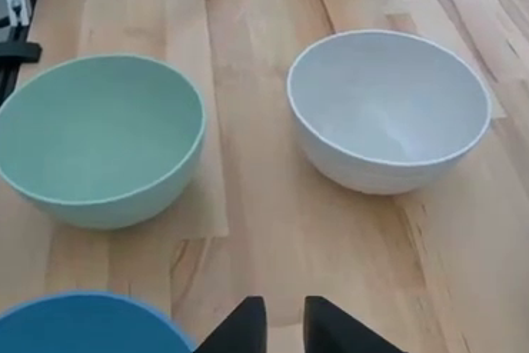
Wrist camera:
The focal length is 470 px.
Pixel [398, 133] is 0.02 meters above the work surface.
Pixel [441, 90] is 0.05 meters above the work surface.
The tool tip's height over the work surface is 0.20 meters.
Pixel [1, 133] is 0.07 meters above the work surface.
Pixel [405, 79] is 0.05 meters above the work surface.
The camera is 0.30 meters above the work surface.
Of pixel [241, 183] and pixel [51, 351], pixel [51, 351] is higher.
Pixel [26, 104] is 0.07 meters above the work surface.
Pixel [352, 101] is 0.03 meters above the work surface.
